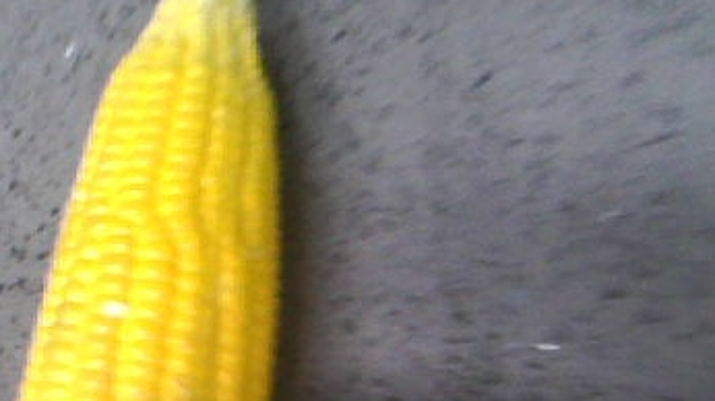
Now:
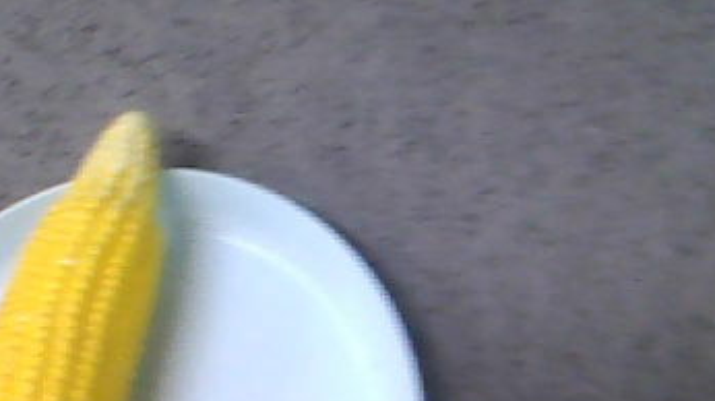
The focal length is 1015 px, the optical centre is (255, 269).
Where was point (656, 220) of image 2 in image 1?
[79, 4]
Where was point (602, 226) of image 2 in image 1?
[23, 26]
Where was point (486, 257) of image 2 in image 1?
out of view
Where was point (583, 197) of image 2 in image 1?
out of view
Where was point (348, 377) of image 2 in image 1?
out of view
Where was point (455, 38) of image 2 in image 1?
out of view
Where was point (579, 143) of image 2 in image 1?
out of view
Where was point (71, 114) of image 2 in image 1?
out of view
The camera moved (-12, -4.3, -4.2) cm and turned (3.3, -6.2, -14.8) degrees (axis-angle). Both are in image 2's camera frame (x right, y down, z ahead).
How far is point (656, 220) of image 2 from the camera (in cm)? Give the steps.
Match in image 1: (79, 4)
Lens distortion: small
Corrected for the turn = (79, 4) rotated by (-3.3, 6.2, 14.8) degrees = (255, 46)
Shift in x = 255 − 656 = -401 px
Pixels from centre = 255 − 255 = 0 px
Depth = (focal length × move right − pixels from centre × move ahead) / shift = (1015 × (-12) − 0 × (-4.2)) / (-401) = (-12180 − 0) / (-401) = -12180 / (-401) = 30.4 cm
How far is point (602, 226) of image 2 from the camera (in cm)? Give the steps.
Match in image 1: (23, 26)
Lens distortion: small
Corrected for the turn = (23, 26) rotated by (-3.3, 6.2, 14.8) degrees = (197, 54)
Shift in x = 197 − 602 = -405 px
Pixels from centre = 197 − 255 = -58 px
Depth = (focal length × move right − pixels from centre × move ahead) / shift = (1015 × (-12) − (-58) × (-4.2)) / (-405) = (-12180 − 243.6) / (-405) = -12423.6 / (-405) = 30.7 cm
